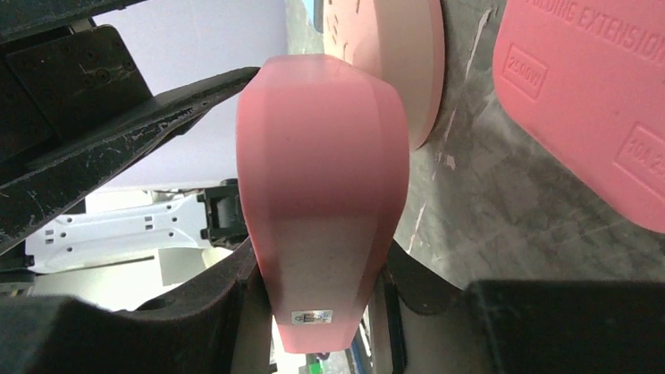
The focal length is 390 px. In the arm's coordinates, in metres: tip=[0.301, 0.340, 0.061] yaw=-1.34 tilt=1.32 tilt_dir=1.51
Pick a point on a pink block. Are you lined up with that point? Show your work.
Pink block: pixel (322, 128)
Where the gripper would land if lowered straight down: (464, 206)
Offset right in the picture ≈ 0.049 m (as if seen from straight overhead; perspective puts the point's pixel left of the landing spot)
Offset up in the picture ≈ 0.067 m
Picture right, in the arm's axes = (cos(yaw), sin(yaw)) = (cos(-1.34), sin(-1.34)) = (0.229, -0.973)
Picture up, in the arm's axes = (-sin(yaw), cos(yaw)) = (0.973, 0.229)
Move = offset right × picture right + offset up × picture up = 0.049 × (0.229, -0.973) + 0.067 × (0.973, 0.229) = (0.076, -0.032) m
New position = tip + move = (0.301, 0.340) + (0.076, -0.032) = (0.377, 0.308) m
Distance to move = √(0.076² + (-0.032)²) = 0.082 m
Lined up (within 0.02 m)? 0.082 ≥ 0.02, so no
